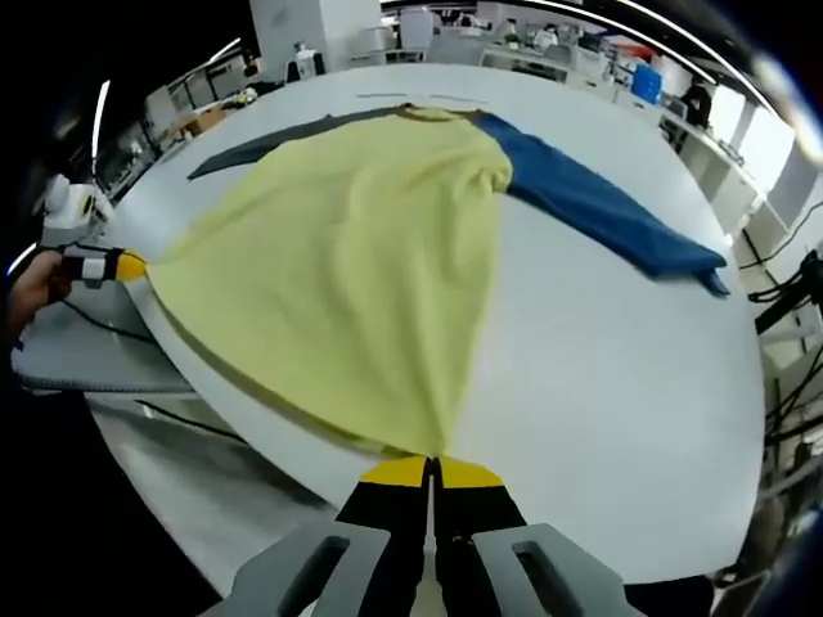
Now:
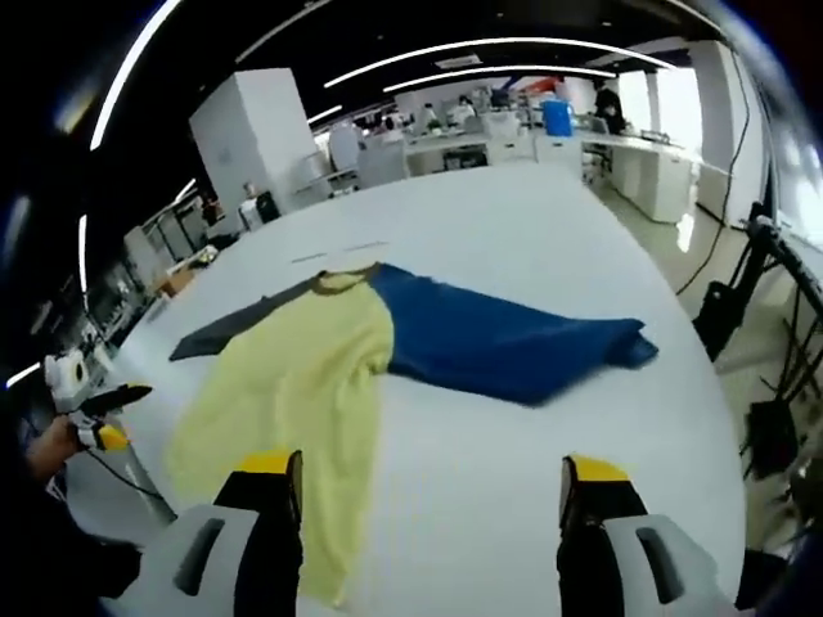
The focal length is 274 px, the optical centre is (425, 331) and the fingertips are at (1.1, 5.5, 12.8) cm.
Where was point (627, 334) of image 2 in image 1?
[713, 263]
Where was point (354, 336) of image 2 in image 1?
[456, 155]
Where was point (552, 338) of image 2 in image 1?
[654, 231]
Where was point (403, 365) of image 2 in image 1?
[526, 191]
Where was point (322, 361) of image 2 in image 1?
[411, 171]
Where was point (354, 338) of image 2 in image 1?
[456, 157]
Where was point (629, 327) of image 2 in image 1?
[713, 260]
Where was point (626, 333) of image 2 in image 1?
[713, 262]
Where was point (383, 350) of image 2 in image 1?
[501, 171]
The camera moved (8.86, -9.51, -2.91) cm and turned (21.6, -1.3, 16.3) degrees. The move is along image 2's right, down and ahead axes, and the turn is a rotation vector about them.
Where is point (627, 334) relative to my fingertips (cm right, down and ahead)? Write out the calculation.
Same point in image 1: (713, 263)
Lens distortion: too large to triangulate
Depth: about 21.9 cm
Right of the camera: about 20.1 cm
Down from the camera: about 0.3 cm
Offset = (right, down, depth) - fingertips = (20.1, 0.3, 21.9) - (1.1, 5.5, 12.8) = (19.0, -5.2, 9.1) cm
Between the fingers? no
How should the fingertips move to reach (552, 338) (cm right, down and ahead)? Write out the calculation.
Same point in image 1: (654, 231)
Lens distortion: too large to triangulate
Depth: about 24.5 cm
Right of the camera: about 12.3 cm
Down from the camera: about 0.7 cm
Offset = (right, down, depth) - fingertips = (12.3, 0.7, 24.5) - (1.1, 5.5, 12.8) = (11.2, -4.8, 11.7) cm
Between the fingers? no
